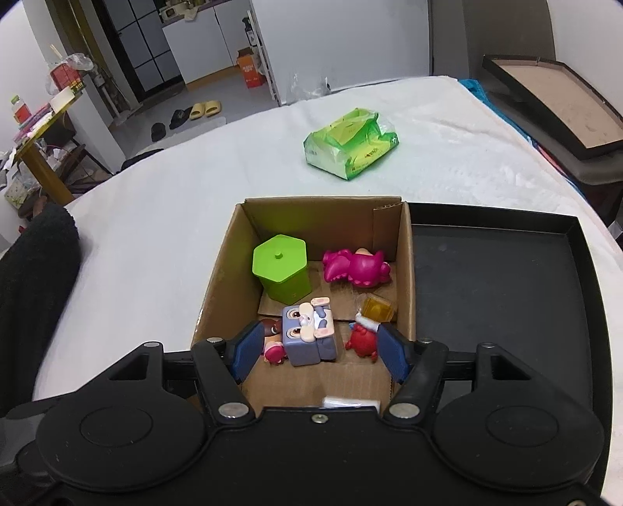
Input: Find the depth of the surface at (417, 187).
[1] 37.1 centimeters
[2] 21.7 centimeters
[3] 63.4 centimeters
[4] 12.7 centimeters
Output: [1] 37.1 centimeters
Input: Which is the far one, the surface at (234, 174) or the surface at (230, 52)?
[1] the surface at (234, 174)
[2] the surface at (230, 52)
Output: [2] the surface at (230, 52)
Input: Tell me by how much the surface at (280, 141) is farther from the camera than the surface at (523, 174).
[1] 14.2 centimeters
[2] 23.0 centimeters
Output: [1] 14.2 centimeters
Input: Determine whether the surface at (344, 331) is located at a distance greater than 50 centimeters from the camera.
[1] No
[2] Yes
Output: [1] No
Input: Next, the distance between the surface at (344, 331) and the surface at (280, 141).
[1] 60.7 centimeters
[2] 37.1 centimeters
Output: [2] 37.1 centimeters
